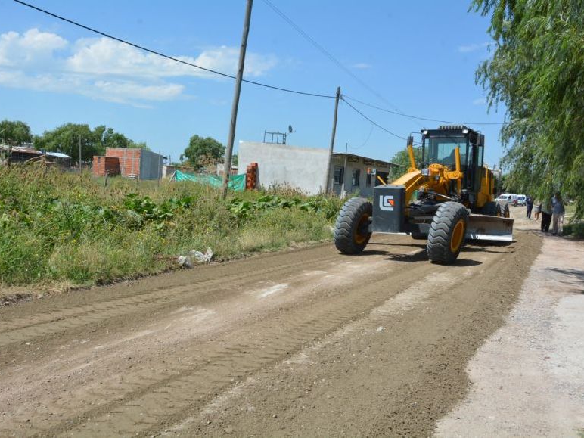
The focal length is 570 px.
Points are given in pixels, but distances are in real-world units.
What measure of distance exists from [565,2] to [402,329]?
22.2ft

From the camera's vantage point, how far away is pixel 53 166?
1367cm

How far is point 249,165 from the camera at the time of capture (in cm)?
4134

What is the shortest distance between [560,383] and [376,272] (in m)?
5.66

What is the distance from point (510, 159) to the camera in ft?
81.9

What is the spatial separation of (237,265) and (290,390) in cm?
659

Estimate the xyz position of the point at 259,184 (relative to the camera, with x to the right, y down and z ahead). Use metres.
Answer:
(-2.36, -2.45, 40.78)

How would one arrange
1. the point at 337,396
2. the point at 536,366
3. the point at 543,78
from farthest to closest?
1. the point at 543,78
2. the point at 536,366
3. the point at 337,396

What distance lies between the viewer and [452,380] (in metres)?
5.28

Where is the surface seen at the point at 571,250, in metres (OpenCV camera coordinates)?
(8.52, 0.95, 17.31)

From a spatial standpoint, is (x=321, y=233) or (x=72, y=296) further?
(x=321, y=233)

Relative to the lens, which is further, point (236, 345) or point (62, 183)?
point (62, 183)

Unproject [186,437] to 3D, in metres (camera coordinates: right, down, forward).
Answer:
(-0.74, 1.53, 3.97)

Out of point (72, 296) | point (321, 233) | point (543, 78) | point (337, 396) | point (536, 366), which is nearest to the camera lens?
point (337, 396)

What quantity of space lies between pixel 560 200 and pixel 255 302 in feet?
60.6

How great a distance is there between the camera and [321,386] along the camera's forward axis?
196 inches

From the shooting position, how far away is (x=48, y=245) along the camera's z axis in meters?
9.74

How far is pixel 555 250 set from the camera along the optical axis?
16979 mm

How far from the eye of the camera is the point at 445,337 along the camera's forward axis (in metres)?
6.64

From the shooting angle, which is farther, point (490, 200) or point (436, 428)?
point (490, 200)

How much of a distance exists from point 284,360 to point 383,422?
147 cm

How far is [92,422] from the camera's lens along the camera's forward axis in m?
4.15

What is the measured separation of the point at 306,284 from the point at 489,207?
33.7ft
